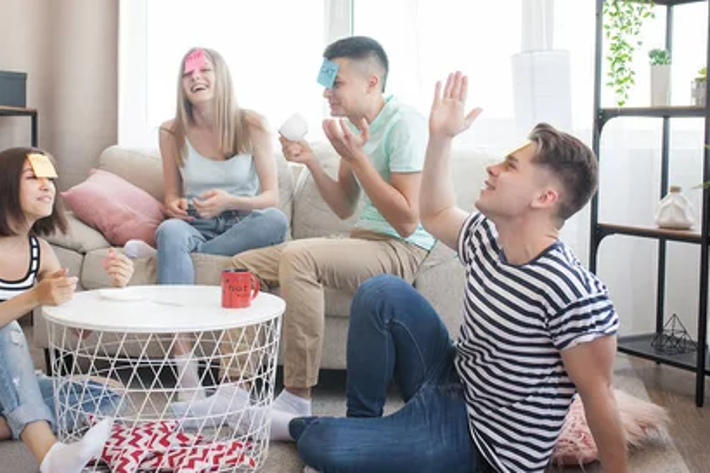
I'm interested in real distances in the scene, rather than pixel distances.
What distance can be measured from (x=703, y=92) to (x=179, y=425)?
1922mm

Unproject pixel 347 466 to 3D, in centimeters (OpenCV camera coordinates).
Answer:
(-2, 49, 203)

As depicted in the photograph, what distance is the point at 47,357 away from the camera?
117 inches

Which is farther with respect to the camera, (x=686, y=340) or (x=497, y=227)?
(x=686, y=340)

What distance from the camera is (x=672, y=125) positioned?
3.63m

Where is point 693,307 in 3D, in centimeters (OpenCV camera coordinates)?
(126, 26, 362)

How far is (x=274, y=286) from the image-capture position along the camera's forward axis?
9.26 ft

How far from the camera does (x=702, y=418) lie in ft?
9.13

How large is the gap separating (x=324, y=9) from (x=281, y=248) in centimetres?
148

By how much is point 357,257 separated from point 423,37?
1461 millimetres

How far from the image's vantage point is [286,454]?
2322 millimetres

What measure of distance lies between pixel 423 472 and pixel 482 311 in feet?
1.21

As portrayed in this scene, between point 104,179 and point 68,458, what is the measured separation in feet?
5.08

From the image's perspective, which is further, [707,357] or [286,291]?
[707,357]

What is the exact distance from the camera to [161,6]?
4.01 m

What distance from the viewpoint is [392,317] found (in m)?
2.13

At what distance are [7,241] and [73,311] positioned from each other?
1.18 ft

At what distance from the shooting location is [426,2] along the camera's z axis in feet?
12.4

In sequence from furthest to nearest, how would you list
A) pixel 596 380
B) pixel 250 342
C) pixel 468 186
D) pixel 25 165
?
pixel 468 186 > pixel 250 342 > pixel 25 165 > pixel 596 380

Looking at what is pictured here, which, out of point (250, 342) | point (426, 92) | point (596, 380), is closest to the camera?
point (596, 380)

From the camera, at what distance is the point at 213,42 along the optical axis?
398 centimetres

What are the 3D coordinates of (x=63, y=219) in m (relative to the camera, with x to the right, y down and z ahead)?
(-0.74, -0.04, 2.38)

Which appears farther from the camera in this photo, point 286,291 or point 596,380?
point 286,291
